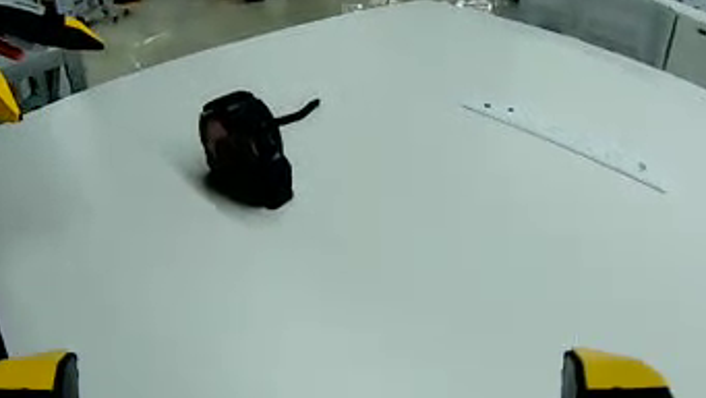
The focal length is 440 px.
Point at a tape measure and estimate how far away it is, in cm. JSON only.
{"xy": [245, 150], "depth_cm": 36.1}
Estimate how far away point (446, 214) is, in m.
0.375
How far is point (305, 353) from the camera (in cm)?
25.6
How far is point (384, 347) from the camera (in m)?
0.259
